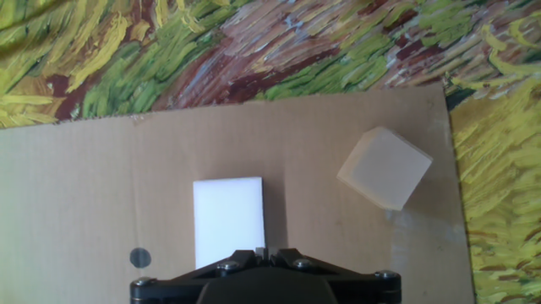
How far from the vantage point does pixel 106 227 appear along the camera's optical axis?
0.409 metres

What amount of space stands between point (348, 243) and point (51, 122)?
35.0cm

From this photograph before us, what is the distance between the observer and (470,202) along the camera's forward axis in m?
0.422

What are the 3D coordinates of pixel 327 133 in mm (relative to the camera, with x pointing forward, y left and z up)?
(422, -60, 17)

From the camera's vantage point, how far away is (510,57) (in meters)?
0.440

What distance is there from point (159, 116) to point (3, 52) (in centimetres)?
18.3

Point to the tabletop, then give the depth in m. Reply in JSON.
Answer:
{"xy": [84, 194], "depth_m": 0.411}

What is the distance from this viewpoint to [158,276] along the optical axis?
1.328 ft

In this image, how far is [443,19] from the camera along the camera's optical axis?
0.442 meters

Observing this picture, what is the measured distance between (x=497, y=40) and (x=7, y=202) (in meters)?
0.572

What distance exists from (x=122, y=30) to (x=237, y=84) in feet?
0.462

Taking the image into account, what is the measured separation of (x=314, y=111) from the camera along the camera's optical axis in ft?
1.394

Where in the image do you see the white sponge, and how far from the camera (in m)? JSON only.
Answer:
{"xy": [229, 222], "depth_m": 0.377}

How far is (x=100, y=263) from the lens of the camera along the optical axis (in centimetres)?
40.6

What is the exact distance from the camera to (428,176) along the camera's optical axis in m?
0.423

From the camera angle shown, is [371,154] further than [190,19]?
No

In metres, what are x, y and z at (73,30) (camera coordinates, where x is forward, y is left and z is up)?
(0.423, 0.220, 0.130)

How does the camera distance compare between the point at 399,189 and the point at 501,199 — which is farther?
the point at 501,199
